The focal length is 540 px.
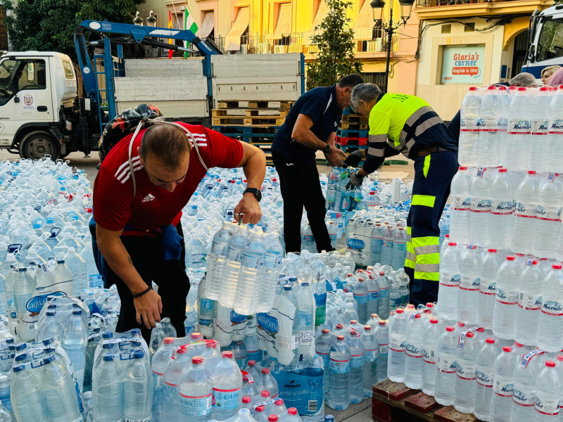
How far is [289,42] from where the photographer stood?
27.0 metres

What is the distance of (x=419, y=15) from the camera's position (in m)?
22.4

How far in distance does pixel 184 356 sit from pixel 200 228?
3.48 meters

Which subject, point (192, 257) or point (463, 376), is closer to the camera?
point (463, 376)

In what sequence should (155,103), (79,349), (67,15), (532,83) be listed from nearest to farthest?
(79,349), (532,83), (155,103), (67,15)

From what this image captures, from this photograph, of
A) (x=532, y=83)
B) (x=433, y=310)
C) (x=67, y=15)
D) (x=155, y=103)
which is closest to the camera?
(x=433, y=310)

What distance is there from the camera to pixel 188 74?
14.6m

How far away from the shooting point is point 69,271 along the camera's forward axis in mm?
4133

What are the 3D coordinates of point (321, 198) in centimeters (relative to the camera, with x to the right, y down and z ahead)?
(48, -14, 637)

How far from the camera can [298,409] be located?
3379 mm

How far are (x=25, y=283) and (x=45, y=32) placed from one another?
93.7 ft

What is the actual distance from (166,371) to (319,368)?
107cm

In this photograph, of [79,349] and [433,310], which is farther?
[433,310]

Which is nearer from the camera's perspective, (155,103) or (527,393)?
(527,393)

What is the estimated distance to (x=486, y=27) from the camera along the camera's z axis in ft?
68.5

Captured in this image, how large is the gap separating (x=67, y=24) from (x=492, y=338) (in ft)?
97.6

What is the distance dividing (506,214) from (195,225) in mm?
3991

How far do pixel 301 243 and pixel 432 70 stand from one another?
18.1 metres

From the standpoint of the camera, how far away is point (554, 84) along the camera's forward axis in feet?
19.9

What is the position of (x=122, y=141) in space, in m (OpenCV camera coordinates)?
(-0.88, -0.39, 3.01)

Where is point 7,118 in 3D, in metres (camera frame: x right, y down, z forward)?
(-7.00, -2.36, 13.84)

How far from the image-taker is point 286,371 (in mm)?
3379

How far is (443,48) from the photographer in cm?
2258
